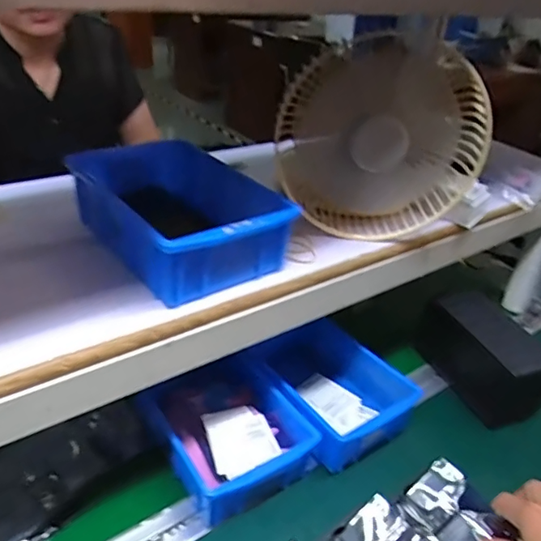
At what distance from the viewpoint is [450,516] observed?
53.4cm

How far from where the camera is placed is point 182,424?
1.878 feet

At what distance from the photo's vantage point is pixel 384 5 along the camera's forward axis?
91.9cm

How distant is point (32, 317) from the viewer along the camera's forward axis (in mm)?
502

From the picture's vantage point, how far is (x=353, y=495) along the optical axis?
56.0 cm

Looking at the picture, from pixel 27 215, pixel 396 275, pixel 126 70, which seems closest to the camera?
pixel 27 215

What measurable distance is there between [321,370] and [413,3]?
2.014 feet

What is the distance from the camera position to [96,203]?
0.47m

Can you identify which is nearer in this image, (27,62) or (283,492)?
(283,492)

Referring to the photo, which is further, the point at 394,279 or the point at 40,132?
the point at 40,132

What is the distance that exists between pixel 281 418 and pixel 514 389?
28.1cm

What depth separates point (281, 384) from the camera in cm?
58.3

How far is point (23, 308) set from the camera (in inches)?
19.63

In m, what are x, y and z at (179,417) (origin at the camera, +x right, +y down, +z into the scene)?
(-0.102, 0.164, 0.590)

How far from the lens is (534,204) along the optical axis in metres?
0.66

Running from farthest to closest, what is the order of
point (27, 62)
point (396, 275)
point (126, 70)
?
point (126, 70) → point (27, 62) → point (396, 275)

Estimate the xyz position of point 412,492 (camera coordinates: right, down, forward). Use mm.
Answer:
(150, 234, 556)

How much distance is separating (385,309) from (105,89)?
67.4 centimetres

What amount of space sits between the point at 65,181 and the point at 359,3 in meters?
0.71

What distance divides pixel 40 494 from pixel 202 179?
1.085 feet

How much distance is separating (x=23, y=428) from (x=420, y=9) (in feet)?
2.70

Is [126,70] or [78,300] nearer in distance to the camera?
[78,300]

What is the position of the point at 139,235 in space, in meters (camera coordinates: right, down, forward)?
(-0.102, -0.027, 0.411)
